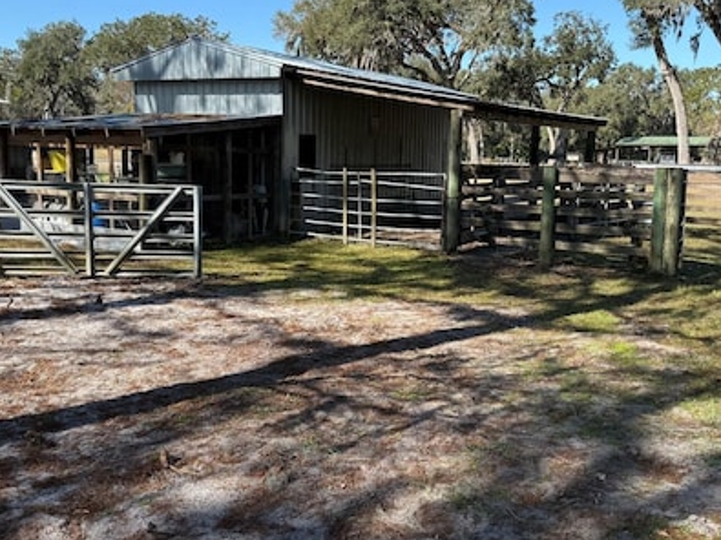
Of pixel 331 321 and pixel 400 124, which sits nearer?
pixel 331 321

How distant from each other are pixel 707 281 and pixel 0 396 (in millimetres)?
8842

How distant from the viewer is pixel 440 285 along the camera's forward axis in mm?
9756

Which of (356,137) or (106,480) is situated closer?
(106,480)

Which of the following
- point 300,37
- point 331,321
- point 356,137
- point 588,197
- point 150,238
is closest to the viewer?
point 331,321

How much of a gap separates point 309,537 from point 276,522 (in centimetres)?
20

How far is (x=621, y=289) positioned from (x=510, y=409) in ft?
17.3

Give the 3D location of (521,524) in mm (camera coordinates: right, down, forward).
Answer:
(725, 1147, 3409)

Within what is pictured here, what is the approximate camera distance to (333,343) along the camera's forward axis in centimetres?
658

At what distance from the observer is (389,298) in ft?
28.8

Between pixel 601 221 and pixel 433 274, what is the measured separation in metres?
2.87

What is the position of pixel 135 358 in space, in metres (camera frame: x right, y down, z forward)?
(-1.76, 0.69, 5.97)

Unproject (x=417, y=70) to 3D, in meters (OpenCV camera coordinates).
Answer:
(2.71, -9.55, 35.72)

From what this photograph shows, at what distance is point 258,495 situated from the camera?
3667mm

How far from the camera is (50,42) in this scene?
5436 cm

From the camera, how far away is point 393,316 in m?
7.75

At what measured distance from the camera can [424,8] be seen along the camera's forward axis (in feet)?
104

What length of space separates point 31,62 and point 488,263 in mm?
52636

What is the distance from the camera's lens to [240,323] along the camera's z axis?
23.8 ft

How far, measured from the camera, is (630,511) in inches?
139

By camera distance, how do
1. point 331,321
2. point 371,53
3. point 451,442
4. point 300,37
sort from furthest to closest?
point 300,37 > point 371,53 > point 331,321 > point 451,442

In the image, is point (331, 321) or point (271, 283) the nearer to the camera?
point (331, 321)

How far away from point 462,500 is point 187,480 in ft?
4.51
